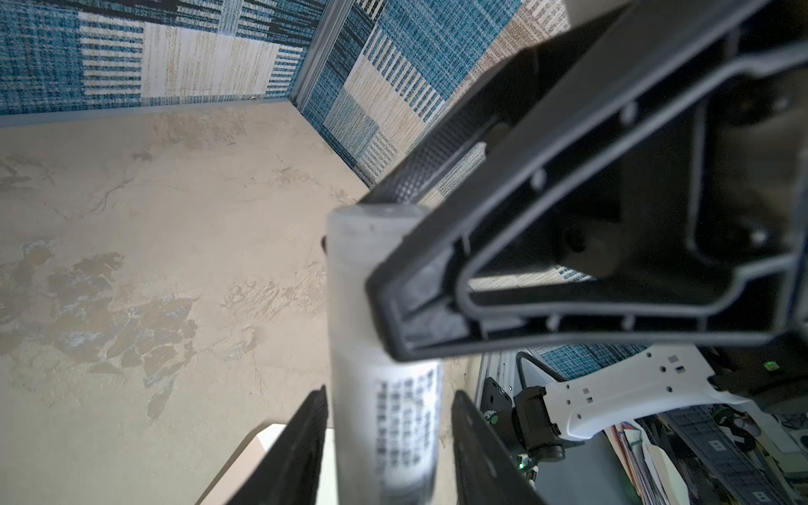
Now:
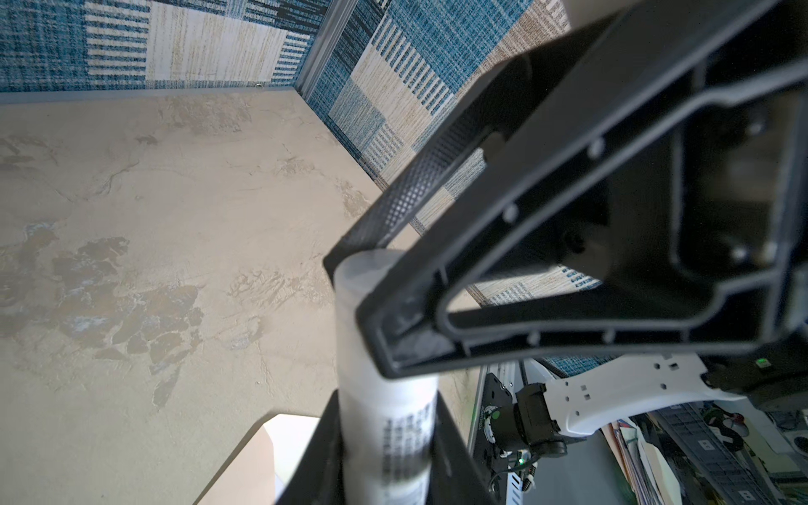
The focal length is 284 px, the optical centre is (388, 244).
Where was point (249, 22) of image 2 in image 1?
[242, 37]
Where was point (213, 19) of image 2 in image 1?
[206, 37]
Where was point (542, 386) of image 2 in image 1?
[541, 390]
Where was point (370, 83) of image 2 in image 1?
[363, 93]
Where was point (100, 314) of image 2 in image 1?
[94, 329]
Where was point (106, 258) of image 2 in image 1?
[101, 274]
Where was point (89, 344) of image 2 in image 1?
[84, 359]
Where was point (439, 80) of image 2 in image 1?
[431, 87]
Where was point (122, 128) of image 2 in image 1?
[118, 146]
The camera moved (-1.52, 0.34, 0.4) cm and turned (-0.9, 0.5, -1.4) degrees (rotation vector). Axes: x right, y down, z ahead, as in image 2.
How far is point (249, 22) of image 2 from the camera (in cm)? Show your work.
Match in image 1: (242, 37)
Lens distortion: small, but non-square pixels can throw off triangulation
Depth ~ 50.0 cm
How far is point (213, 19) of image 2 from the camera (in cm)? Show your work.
Match in image 1: (206, 37)
Lens distortion: small, but non-square pixels can throw off triangulation
Depth ~ 45.3 cm
